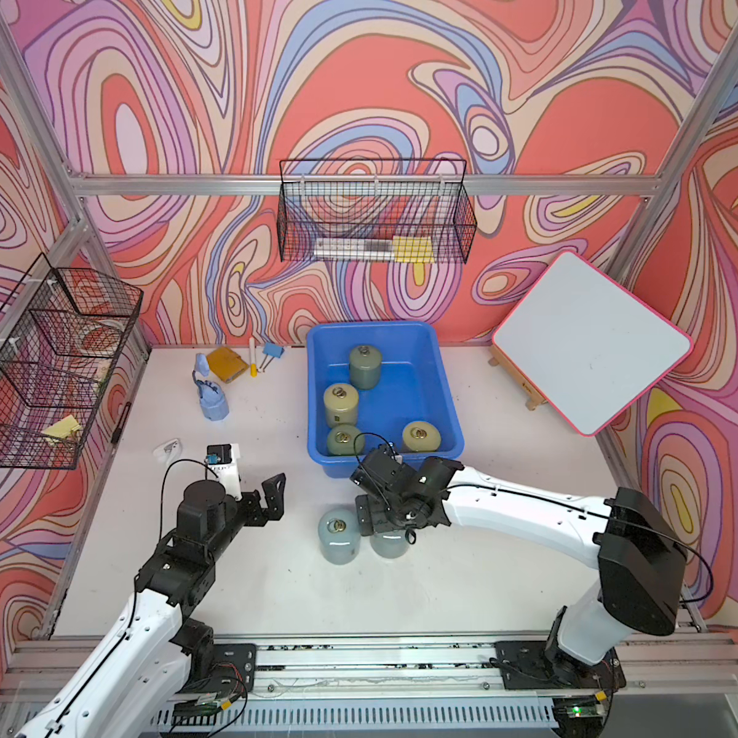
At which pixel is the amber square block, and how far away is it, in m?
(227, 365), 1.168 m
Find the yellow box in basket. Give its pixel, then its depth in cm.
(406, 249), 83.6 cm
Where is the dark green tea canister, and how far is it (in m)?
(366, 360), 1.086 m
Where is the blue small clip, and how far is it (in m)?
(272, 351), 1.215 m
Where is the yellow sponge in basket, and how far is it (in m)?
(67, 425), 0.724 m
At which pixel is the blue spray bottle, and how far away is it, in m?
(212, 402), 1.023 m
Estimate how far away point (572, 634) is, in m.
0.607
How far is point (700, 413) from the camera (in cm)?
83.1
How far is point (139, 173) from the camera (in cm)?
90.6
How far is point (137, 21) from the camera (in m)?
0.733
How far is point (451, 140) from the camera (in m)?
0.875
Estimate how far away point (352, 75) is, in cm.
79.4
